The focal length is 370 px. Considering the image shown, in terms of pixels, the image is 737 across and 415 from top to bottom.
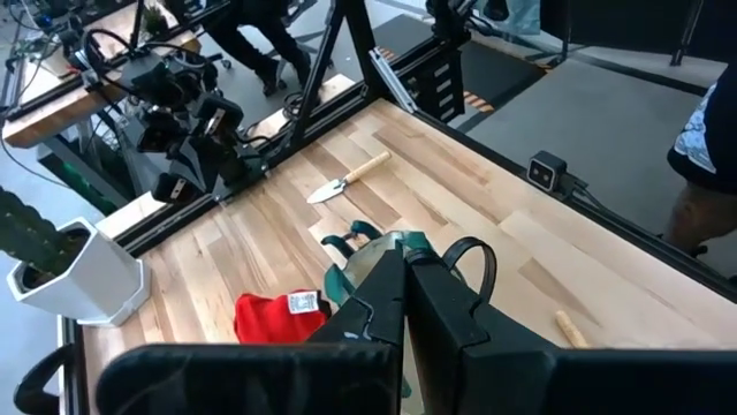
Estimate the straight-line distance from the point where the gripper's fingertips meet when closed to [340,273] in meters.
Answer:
0.295

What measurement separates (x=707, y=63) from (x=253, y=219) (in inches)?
95.40

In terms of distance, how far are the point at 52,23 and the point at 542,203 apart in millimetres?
1811

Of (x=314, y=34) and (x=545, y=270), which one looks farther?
(x=314, y=34)

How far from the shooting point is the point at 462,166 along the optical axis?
2.156ft

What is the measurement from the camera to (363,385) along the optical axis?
3.5cm

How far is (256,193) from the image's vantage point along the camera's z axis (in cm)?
76.0

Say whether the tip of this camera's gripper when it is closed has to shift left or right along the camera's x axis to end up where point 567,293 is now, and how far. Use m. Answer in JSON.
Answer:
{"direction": "right", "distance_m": 0.239}

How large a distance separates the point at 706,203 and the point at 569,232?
782mm

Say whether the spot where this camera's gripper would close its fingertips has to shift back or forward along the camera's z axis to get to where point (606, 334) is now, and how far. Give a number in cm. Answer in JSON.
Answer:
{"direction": "forward", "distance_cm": 31.9}

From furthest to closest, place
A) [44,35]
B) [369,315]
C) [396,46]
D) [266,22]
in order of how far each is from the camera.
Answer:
1. [396,46]
2. [266,22]
3. [44,35]
4. [369,315]

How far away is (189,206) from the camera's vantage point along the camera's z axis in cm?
76.0

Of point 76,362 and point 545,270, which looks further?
point 76,362

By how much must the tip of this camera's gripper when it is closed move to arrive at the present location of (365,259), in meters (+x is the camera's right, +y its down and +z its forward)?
(-0.016, 0.035, 0.306)

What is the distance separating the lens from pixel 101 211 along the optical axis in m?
2.087

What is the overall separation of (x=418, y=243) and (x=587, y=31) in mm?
2442

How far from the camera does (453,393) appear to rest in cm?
6.4

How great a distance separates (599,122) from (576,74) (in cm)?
45.1

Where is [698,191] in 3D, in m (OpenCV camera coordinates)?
(0.886, -0.051, 0.997)

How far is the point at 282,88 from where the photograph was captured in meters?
2.893

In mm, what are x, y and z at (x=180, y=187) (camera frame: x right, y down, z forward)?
(-297, -36, 578)

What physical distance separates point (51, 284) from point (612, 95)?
2.342 metres

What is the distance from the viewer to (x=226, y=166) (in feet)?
2.410

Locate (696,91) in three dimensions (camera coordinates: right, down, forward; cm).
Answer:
(159.4, -58.3, 180.8)

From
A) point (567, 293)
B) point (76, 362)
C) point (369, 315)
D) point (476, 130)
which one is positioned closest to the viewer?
point (369, 315)

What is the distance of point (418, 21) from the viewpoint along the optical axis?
117.43 inches

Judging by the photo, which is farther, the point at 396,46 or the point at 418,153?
the point at 396,46
